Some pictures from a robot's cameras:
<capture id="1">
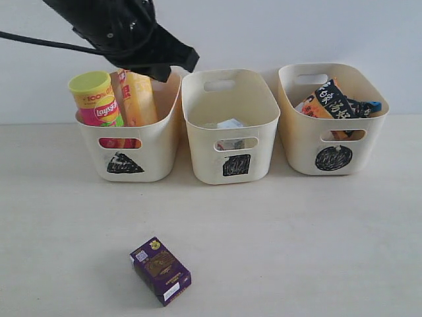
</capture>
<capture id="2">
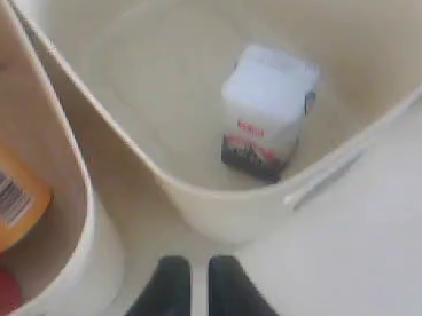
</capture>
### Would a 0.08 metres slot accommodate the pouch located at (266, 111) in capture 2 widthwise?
yes

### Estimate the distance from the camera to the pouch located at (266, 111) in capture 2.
0.325 metres

